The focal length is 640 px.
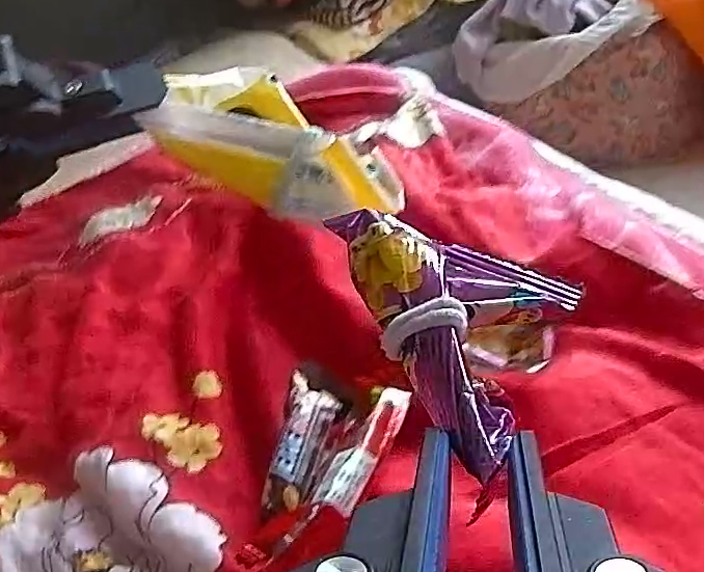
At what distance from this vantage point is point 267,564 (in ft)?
0.70

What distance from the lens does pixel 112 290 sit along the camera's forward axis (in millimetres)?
462

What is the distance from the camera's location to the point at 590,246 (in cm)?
31.0

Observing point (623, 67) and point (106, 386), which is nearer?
point (106, 386)

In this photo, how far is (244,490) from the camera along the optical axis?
26.7cm

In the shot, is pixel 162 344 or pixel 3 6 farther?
pixel 3 6

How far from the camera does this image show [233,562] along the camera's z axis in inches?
8.74

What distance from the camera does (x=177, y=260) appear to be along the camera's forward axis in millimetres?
473

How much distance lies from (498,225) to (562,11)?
44.94 inches

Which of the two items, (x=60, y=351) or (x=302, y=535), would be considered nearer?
(x=302, y=535)

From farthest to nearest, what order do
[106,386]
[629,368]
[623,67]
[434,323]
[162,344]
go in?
1. [623,67]
2. [162,344]
3. [106,386]
4. [629,368]
5. [434,323]

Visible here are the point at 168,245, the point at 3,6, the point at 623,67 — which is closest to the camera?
the point at 168,245

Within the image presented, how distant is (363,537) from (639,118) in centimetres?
141.8

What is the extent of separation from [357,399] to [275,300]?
0.11 m

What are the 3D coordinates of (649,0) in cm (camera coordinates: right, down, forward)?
(61.7, -63.0, 117.2)

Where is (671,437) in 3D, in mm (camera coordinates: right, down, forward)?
(122, 60, 221)

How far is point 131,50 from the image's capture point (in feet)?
6.35

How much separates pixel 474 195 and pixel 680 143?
1224 mm

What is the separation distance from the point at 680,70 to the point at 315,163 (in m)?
1.35

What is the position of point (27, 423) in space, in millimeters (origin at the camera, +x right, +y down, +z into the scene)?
(-211, 84, 363)

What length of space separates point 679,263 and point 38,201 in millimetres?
768

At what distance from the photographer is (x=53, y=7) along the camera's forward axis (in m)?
1.84

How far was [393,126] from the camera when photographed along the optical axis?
533mm
